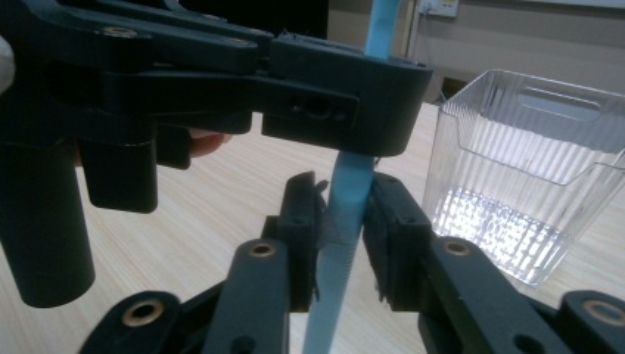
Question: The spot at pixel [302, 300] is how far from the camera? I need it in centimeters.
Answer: 8 cm

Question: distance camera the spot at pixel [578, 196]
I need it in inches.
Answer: 7 in

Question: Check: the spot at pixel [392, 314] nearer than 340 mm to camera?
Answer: yes

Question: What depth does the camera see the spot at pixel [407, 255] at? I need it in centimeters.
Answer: 7 cm

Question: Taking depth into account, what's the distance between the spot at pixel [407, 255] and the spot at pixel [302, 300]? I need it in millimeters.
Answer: 26 mm

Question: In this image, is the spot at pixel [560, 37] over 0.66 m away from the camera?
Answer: yes

